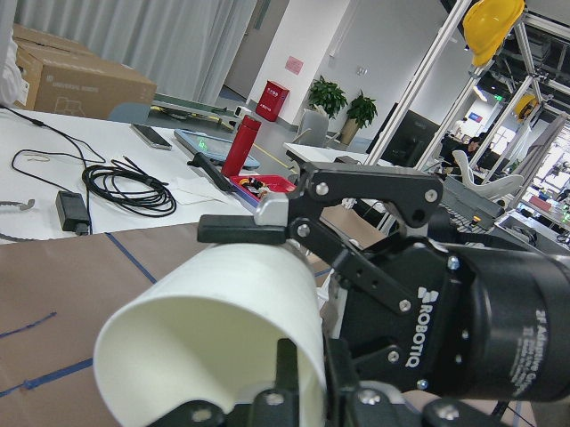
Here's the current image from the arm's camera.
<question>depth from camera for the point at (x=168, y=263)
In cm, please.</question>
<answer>About 72.5 cm from the camera.</answer>
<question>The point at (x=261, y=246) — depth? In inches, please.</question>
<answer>That's 7.4 in.</answer>
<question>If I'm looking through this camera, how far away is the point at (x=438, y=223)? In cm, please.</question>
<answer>About 23.4 cm.</answer>
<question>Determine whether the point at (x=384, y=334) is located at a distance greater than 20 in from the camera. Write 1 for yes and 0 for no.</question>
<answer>0</answer>
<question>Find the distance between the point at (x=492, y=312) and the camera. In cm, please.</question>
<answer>About 17.5 cm.</answer>
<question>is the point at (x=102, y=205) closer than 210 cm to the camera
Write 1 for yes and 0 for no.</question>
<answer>1</answer>
